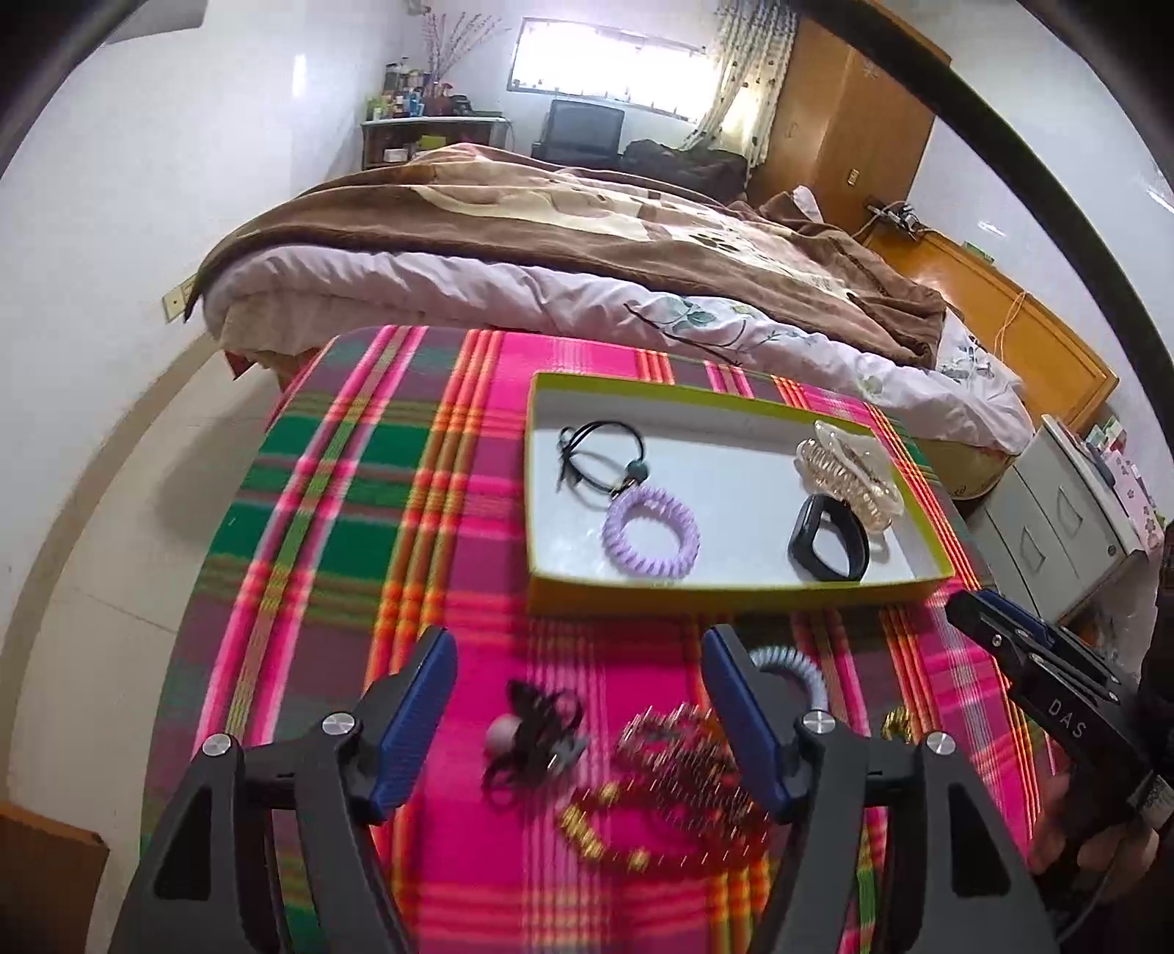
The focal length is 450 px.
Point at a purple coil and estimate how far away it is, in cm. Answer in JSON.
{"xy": [646, 498], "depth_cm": 24.5}
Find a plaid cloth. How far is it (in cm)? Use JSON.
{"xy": [373, 521], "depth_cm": 21.4}
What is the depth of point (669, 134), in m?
1.874
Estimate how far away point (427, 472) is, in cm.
24.2
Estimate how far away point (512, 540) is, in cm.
22.4
